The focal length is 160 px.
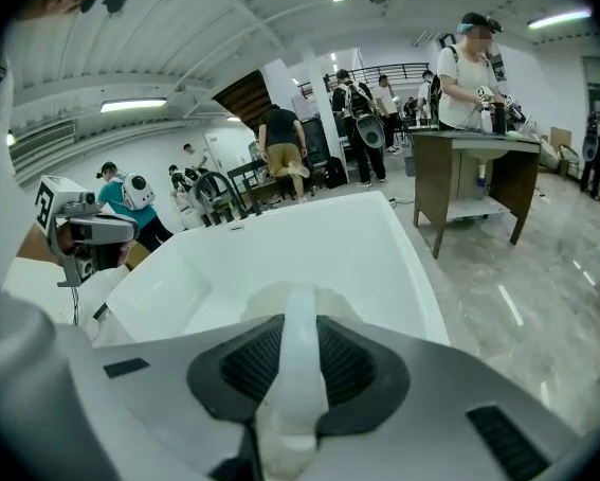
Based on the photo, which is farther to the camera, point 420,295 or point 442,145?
point 442,145

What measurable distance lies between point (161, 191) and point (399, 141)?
5932 mm

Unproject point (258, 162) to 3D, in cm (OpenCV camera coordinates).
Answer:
(-72.8, -135.7, 259.7)

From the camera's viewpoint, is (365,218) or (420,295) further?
(365,218)

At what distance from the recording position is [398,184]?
1.978 m

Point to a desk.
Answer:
[476,167]

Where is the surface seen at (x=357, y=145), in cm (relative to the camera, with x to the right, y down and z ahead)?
(82.2, -137.5, 203.9)

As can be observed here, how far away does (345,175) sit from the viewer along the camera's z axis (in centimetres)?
261.8

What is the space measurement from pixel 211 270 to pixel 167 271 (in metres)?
0.334

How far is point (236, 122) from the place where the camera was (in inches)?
179.90

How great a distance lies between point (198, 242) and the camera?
0.979 metres

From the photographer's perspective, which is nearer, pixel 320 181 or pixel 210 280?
pixel 210 280

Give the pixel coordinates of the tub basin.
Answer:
(313,239)

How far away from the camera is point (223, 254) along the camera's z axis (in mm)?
935

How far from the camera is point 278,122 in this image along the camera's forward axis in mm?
1748

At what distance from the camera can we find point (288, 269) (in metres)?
0.813

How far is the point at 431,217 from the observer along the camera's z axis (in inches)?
34.36

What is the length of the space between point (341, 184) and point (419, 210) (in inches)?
70.14

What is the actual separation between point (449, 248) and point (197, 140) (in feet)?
17.857
